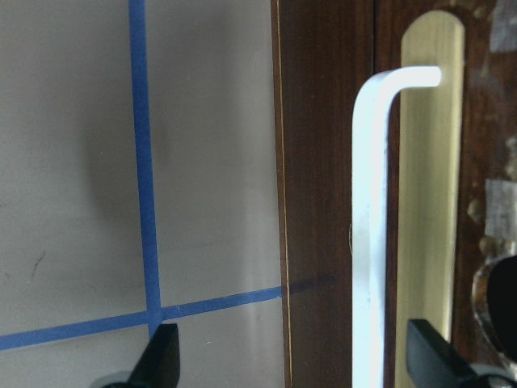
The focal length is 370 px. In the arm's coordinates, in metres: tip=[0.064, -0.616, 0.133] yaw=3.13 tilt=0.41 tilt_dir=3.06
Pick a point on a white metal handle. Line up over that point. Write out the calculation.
White metal handle: at (370, 119)
Where the gripper would land: (205, 248)
Gap right in the image ≈ 0.022 m
Gap up in the image ≈ 0.087 m
Image right, in the arm's axes = (cos(yaw), sin(yaw)) = (cos(3.13), sin(3.13)) = (-1.000, 0.012)
Image up, in the arm's axes = (-sin(yaw), cos(yaw)) = (-0.012, -1.000)
Move = gap right × image right + gap up × image up = 0.022 × (-1.000, 0.012) + 0.087 × (-0.012, -1.000) = (-0.023, -0.087) m
New position = tip + move = (0.064, -0.616) + (-0.023, -0.087) = (0.041, -0.703) m
Distance to move = √((-0.023)² + (-0.087)²) = 0.090 m
Already lined up (within 0.02 m)? 0.090 ≥ 0.02, so no
